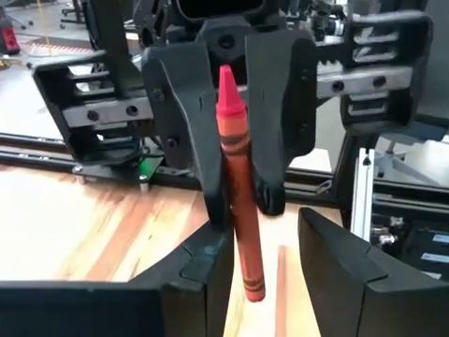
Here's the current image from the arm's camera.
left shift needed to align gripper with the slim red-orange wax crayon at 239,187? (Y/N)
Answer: Y
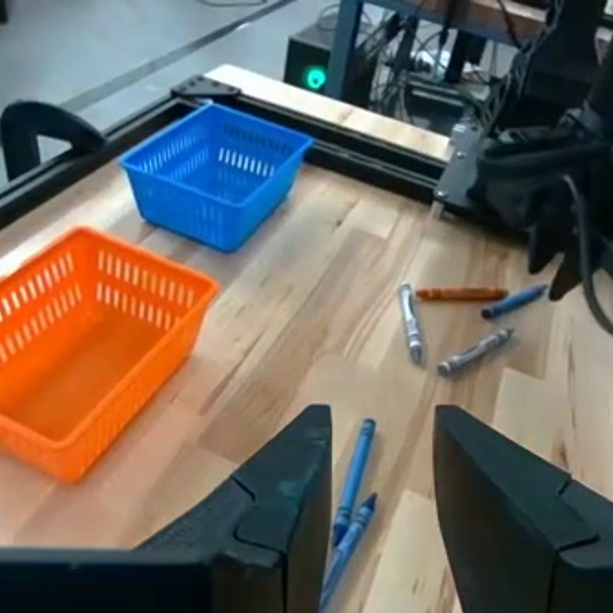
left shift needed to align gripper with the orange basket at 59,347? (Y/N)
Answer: Y
